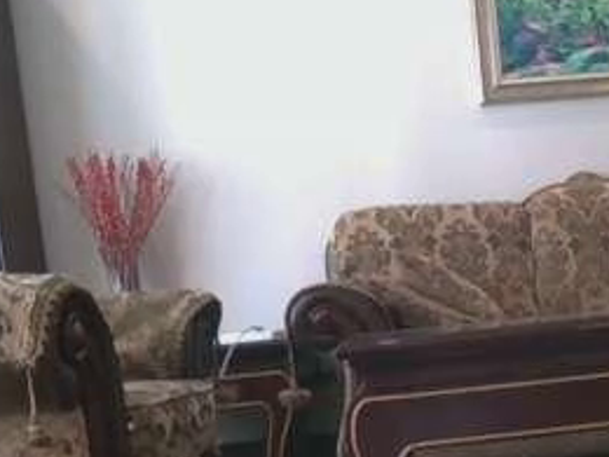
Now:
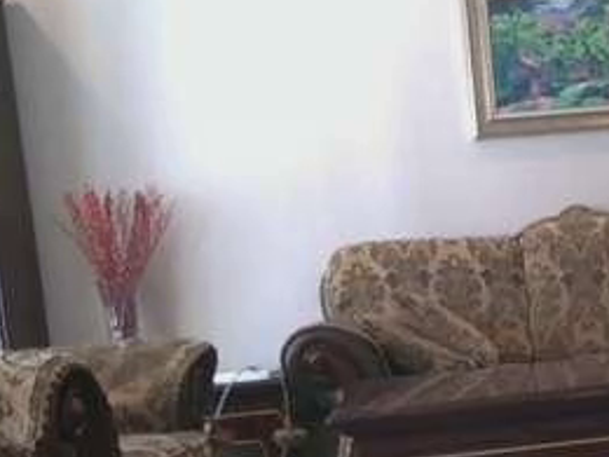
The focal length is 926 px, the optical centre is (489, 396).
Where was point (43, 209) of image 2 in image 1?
[46, 176]
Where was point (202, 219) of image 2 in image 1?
[206, 184]
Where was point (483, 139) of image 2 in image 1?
[489, 105]
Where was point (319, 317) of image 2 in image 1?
[324, 280]
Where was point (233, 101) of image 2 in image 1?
[236, 67]
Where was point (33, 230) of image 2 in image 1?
[36, 197]
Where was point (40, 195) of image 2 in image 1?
[43, 161]
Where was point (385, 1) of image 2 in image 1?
out of view
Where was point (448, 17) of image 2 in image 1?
out of view
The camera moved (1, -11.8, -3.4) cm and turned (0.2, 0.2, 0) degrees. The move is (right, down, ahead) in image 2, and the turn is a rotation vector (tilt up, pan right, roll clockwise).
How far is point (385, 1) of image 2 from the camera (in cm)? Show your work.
Same point in image 1: out of view, so can't triangulate
Depth by eye ≈ 370.4 cm
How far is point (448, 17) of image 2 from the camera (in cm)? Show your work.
Same point in image 1: out of view, so can't triangulate
Depth by eye ≈ 373.0 cm
